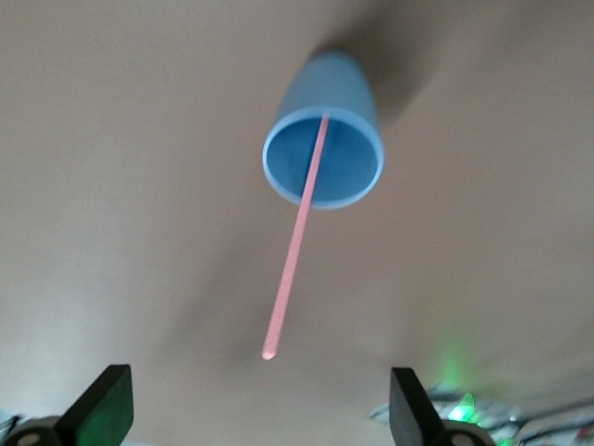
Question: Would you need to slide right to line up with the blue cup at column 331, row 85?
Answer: yes

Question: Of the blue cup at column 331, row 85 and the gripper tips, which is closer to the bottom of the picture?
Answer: the gripper tips

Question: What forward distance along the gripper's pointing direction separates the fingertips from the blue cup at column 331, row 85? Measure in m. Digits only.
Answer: 0.130

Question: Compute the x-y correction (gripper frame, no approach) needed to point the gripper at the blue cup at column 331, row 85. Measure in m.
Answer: right by 0.035 / up by 0.129

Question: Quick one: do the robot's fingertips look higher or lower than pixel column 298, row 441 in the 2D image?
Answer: higher

